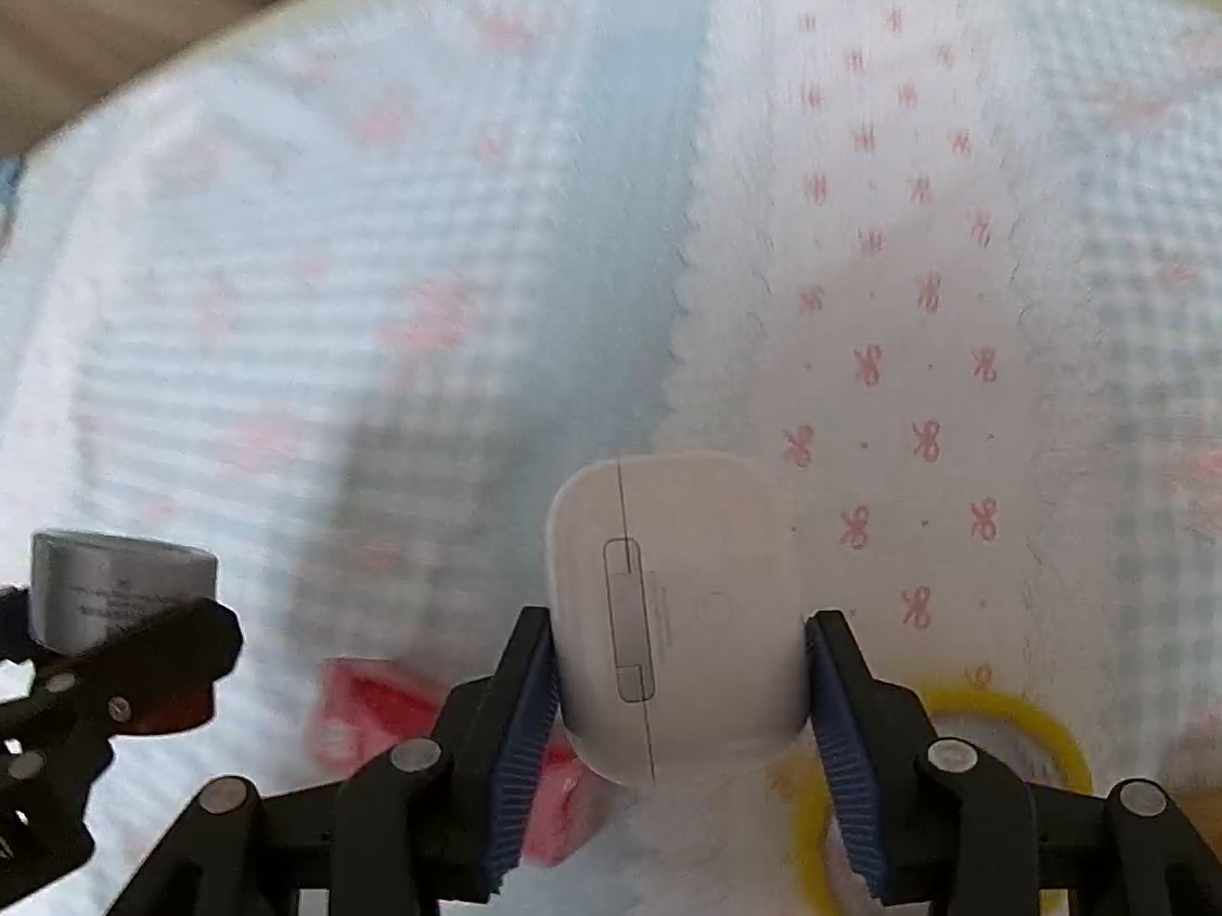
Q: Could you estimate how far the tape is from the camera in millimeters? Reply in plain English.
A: 188 mm from the camera.
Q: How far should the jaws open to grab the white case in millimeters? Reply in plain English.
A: Best guess: 42 mm.
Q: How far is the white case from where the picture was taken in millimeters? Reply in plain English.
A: 104 mm or so.
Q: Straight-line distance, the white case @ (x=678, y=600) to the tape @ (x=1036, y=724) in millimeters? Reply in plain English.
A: Just about 161 mm.
